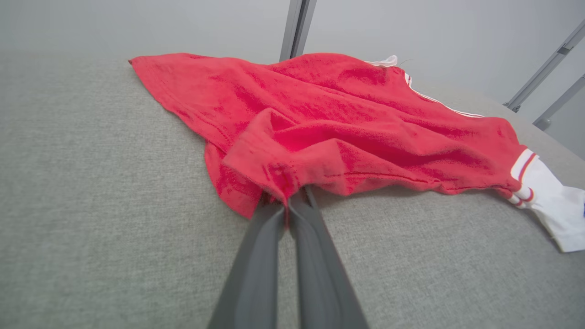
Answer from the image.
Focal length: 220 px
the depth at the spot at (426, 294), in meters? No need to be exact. Its depth is about 0.13 m.
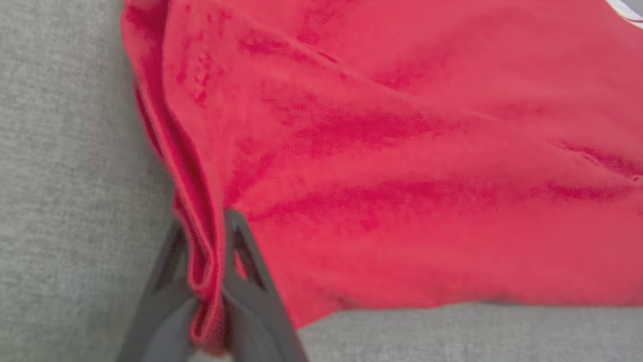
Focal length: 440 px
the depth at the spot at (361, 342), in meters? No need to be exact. Its depth is about 0.13 m.
